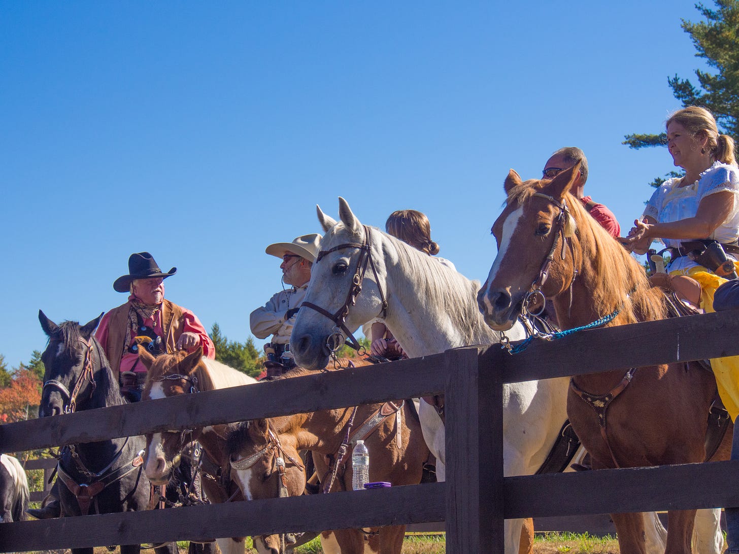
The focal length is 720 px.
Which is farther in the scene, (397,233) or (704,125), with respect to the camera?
(397,233)

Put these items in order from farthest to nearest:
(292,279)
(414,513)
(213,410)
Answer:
(292,279), (213,410), (414,513)

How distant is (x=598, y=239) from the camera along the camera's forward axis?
12.0 feet

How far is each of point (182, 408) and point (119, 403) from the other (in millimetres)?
2859

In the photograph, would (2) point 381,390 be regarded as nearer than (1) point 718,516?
Yes

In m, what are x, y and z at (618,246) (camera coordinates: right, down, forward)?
(1.32, -0.16, 3.83)

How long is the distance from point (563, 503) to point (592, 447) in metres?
1.11

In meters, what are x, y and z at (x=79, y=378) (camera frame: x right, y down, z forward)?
(-2.46, 0.86, 6.11)

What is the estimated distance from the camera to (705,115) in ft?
14.3

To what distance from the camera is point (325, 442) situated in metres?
5.50

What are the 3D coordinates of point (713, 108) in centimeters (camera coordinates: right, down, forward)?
(926, -455, 1944)

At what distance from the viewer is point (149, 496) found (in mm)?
6137

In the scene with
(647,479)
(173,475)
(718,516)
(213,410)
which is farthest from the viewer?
(173,475)

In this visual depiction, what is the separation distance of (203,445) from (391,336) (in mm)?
1668

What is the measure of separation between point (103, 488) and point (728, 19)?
2213 cm

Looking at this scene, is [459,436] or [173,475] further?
[173,475]

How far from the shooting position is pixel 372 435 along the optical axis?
5.32 m

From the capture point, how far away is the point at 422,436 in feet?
18.1

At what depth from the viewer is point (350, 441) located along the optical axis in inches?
208

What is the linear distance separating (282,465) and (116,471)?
176 cm

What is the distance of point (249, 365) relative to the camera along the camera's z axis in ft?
100

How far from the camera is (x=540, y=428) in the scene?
4.34 m

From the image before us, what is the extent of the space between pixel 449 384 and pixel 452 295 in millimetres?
1843
